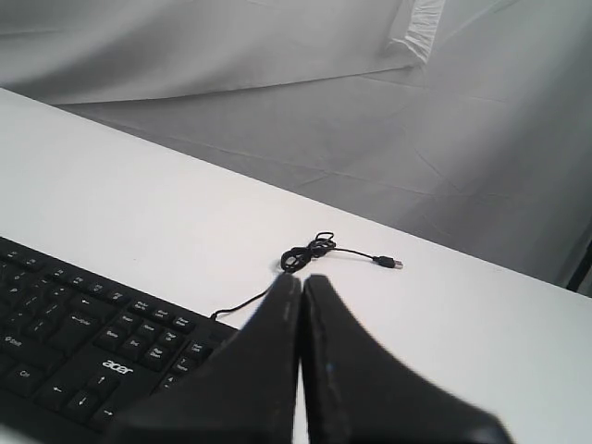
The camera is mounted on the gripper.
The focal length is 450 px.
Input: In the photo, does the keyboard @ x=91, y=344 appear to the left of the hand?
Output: Yes.
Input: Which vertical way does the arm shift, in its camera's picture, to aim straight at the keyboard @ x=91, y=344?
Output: Down.
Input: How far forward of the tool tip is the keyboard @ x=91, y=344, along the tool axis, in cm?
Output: 19.0 centimetres.
